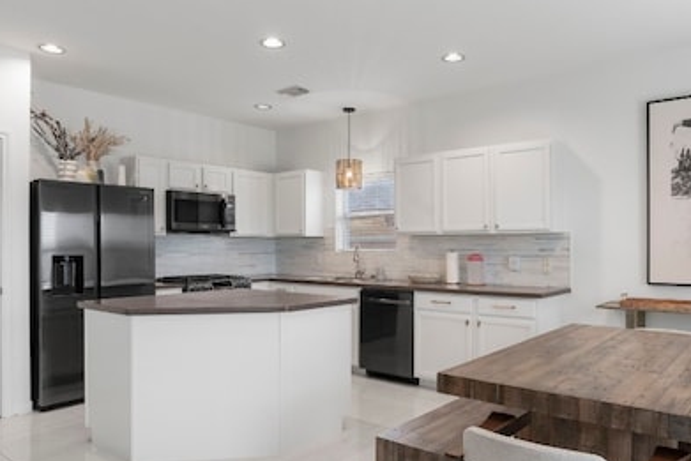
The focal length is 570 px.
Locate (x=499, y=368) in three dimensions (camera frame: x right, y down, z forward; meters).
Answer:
(0.60, 0.54, 2.18)

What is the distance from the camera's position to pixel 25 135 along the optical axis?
14.5ft

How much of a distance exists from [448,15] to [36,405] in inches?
161

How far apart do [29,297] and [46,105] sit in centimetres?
179

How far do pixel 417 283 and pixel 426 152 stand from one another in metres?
1.31

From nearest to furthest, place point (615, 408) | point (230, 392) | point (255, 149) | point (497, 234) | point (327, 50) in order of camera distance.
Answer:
point (615, 408) → point (230, 392) → point (327, 50) → point (497, 234) → point (255, 149)

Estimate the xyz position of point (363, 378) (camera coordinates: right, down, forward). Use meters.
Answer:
(0.18, 1.41, 5.37)

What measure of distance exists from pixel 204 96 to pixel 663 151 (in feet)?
13.4

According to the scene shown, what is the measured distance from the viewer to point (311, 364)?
3.62 meters

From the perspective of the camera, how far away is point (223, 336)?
337 cm

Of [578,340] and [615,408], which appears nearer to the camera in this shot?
[615,408]

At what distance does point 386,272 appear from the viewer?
6.06m

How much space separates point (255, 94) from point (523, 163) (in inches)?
102

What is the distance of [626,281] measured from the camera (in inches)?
172

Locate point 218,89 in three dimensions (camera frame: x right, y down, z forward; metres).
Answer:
(-1.16, -1.30, 5.37)

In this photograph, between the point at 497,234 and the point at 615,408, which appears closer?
the point at 615,408

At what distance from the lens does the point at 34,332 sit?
4.42m

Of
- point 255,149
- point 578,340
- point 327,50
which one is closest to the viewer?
point 578,340

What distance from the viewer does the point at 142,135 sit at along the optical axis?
5885mm

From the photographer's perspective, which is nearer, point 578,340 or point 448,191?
point 578,340

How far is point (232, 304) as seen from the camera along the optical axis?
11.2 feet

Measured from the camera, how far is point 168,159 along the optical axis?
5.85 m

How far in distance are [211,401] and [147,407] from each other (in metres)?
0.35
